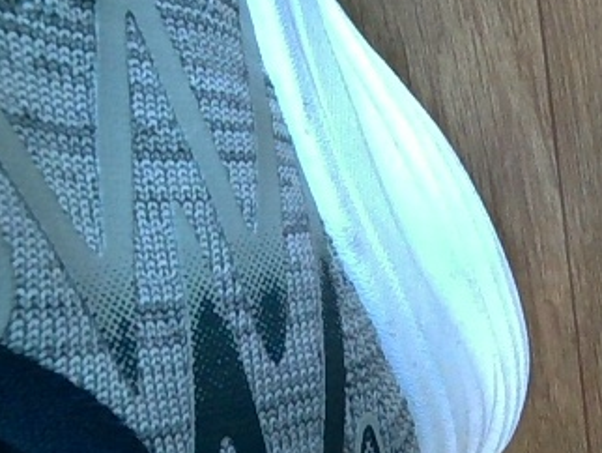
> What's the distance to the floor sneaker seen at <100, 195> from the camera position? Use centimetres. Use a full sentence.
Seen from the camera, the floor sneaker seen at <100, 195> lies at a depth of 8.6 centimetres.
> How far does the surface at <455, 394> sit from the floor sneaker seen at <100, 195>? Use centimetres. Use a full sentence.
The surface at <455, 394> lies at a distance from the floor sneaker seen at <100, 195> of about 7.3 centimetres.
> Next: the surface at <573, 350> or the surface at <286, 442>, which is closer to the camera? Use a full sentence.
In the comparison between the surface at <573, 350> and the surface at <286, 442>, the closer to the camera is the surface at <286, 442>.
